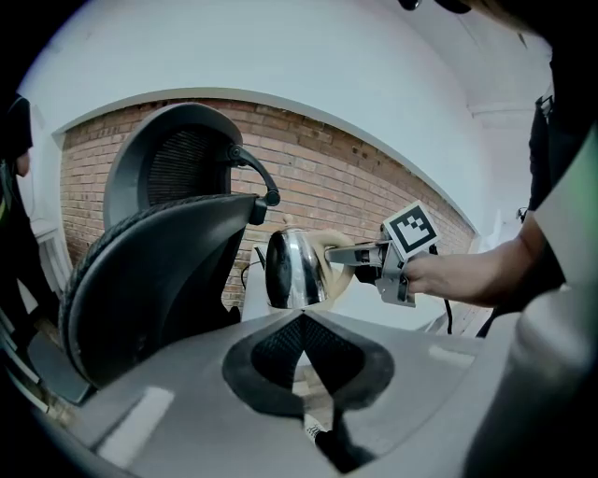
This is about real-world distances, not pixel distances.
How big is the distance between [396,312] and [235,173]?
35.07 inches

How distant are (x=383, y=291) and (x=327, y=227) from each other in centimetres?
62.9

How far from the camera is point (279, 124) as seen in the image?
1.906 feet

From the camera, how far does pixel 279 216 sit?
2.380 ft

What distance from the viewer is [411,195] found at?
0.93 meters

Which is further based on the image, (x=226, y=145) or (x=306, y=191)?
(x=306, y=191)

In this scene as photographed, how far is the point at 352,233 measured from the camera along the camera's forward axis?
0.88 m

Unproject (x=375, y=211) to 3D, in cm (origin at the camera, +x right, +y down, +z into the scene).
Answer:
(49.2, -18.7, 87.9)

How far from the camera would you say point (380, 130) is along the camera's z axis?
581mm

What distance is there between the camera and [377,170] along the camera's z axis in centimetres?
79.2

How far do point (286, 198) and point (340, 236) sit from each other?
20.27 inches

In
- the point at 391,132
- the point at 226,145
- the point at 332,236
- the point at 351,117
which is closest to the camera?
the point at 226,145

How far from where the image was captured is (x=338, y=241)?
262 millimetres

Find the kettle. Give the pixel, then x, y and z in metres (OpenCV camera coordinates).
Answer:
(291, 271), at (-0.016, 0.050, 0.213)

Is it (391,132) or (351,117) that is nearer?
(351,117)

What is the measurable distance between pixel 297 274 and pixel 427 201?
4.763 feet

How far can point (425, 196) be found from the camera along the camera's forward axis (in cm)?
98.5

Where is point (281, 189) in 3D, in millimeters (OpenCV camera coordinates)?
(-105, -251, 688)
